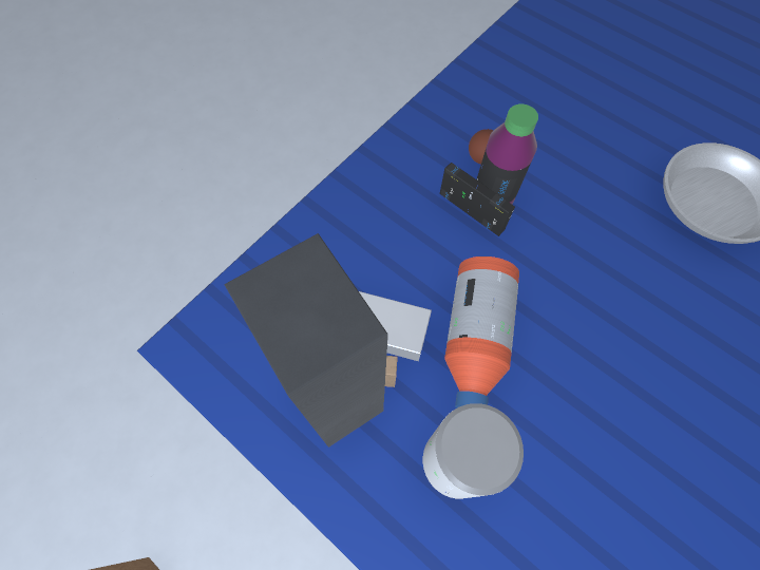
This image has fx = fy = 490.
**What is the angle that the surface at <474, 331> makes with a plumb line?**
71 degrees

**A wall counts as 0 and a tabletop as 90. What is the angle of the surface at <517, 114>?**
90 degrees

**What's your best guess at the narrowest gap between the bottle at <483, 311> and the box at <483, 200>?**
2.5 in

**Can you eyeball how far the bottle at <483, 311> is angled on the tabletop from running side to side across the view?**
78 degrees

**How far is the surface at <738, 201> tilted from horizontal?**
0 degrees

